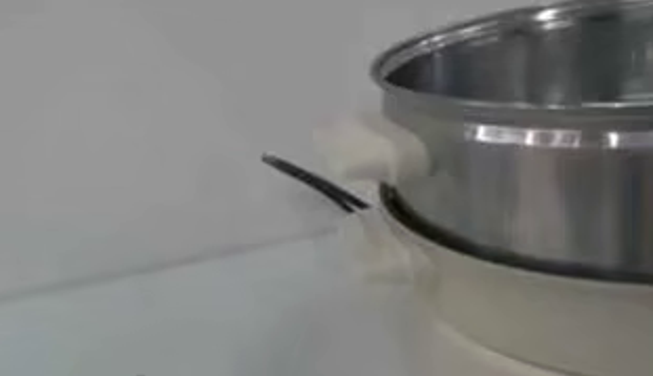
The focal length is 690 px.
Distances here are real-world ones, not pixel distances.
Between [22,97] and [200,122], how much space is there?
16.4 centimetres

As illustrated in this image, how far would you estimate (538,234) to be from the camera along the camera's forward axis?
28.5 cm

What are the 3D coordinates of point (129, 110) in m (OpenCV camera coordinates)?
(-0.184, -0.072, 0.631)

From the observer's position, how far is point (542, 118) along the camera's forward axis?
26.7cm

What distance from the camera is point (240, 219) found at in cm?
68.6

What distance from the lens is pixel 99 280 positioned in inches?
26.41

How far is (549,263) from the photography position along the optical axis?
28.7 centimetres

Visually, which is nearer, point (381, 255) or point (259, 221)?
point (381, 255)

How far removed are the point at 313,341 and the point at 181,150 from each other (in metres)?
0.240

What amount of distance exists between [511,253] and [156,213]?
443 mm

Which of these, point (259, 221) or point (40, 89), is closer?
point (40, 89)

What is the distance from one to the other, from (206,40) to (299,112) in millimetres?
109

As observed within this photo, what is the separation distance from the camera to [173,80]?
63.2 centimetres

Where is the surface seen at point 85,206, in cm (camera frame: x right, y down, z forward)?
(-23.4, 1.8, 64.9)

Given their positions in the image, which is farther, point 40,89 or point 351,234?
point 40,89

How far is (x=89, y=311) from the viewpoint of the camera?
61.0 centimetres

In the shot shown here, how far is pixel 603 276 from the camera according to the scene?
0.277 metres

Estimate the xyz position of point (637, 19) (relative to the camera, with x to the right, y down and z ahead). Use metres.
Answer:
(0.198, -0.107, 0.475)

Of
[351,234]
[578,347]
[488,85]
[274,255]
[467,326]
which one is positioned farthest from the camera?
[274,255]

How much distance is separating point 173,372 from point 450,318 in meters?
0.247

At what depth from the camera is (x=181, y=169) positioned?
2.159ft

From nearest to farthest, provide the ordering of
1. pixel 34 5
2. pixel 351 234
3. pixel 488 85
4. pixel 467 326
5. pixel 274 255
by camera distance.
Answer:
pixel 467 326 → pixel 351 234 → pixel 488 85 → pixel 34 5 → pixel 274 255

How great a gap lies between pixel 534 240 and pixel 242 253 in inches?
17.17
